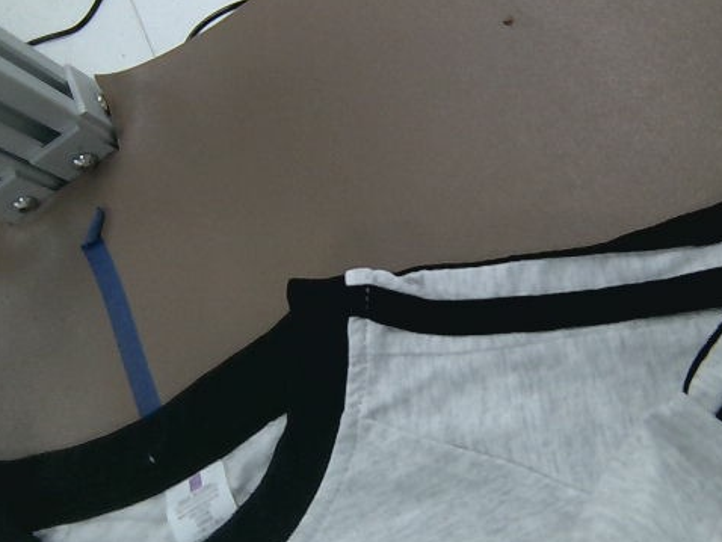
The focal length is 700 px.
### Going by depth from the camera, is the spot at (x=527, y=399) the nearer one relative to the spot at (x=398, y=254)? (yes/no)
Yes.

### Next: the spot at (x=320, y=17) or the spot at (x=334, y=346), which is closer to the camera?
spot at (x=334, y=346)

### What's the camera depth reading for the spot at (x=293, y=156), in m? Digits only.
0.270

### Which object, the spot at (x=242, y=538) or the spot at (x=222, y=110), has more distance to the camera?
spot at (x=222, y=110)

